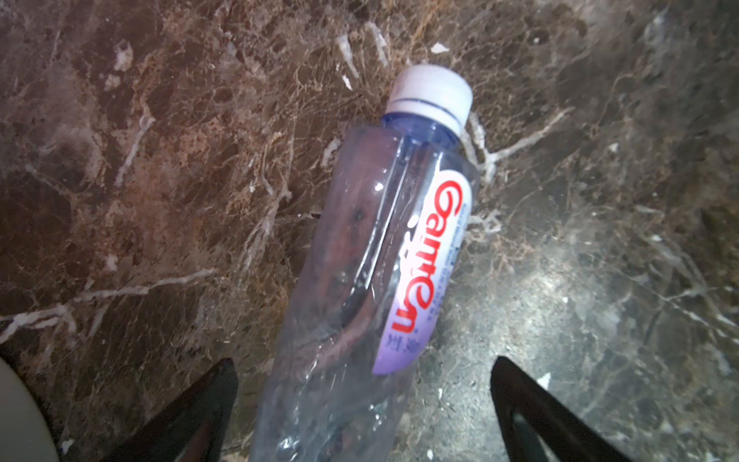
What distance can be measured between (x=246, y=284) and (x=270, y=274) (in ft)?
0.047

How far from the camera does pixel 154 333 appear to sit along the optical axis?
144 mm

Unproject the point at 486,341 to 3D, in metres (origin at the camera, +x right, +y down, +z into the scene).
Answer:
(0.062, 0.055, 0.129)

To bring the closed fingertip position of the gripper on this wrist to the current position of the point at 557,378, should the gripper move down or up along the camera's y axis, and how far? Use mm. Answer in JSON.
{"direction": "down", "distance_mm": 20}

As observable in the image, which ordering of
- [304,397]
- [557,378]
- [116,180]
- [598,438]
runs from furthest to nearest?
[116,180] → [557,378] → [304,397] → [598,438]

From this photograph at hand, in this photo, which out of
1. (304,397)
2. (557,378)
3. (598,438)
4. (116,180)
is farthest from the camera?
(116,180)

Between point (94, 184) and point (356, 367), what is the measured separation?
17.8 centimetres

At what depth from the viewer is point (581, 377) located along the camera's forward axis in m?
0.125

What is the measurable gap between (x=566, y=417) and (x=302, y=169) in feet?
0.435

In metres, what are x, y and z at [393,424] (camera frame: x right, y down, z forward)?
(0.011, 0.067, 0.092)

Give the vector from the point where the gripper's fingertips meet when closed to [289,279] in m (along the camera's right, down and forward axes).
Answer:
(-0.038, -0.023, 0.044)

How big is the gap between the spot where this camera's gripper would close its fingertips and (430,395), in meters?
0.060

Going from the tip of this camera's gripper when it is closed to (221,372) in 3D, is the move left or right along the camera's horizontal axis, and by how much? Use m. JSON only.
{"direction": "left", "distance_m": 0.045}

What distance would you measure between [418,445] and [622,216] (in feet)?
0.476

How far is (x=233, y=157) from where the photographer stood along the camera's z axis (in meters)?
0.142

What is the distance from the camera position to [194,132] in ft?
0.473

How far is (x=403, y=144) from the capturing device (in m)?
0.082

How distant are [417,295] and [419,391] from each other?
0.255ft

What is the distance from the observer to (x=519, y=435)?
80 millimetres

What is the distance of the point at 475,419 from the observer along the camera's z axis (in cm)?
12.9

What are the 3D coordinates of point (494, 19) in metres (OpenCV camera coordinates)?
(0.067, -0.097, 0.132)

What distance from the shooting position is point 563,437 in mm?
63

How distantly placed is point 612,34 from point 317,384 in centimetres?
19.7

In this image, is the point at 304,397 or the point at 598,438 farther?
the point at 304,397

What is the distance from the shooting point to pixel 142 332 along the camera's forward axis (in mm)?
145

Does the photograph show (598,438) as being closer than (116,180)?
Yes
